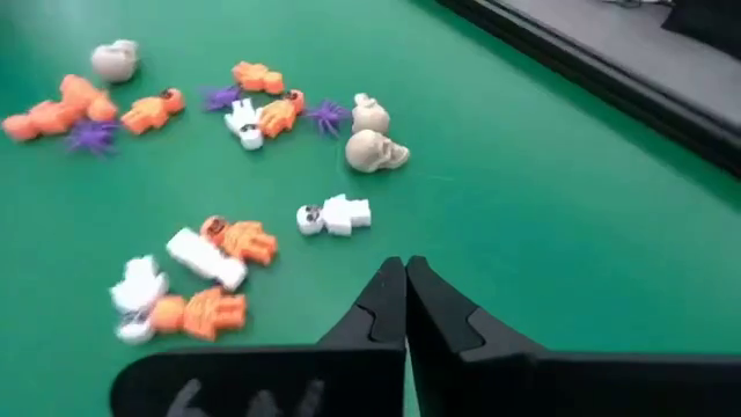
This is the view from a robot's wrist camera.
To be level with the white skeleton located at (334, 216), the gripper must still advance 5.9 centimetres.
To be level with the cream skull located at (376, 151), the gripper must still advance 9.1 centimetres.
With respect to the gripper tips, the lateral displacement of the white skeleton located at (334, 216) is 2.8 centimetres left.
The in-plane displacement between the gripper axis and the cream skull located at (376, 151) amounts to 0.9 centimetres left and 1.7 centimetres up.
